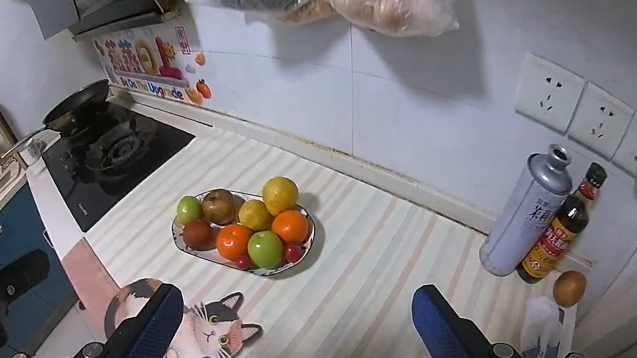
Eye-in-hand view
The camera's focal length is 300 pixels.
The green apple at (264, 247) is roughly 2.1in across.
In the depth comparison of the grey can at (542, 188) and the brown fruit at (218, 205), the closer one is the grey can.
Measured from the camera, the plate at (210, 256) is 20.0in away.
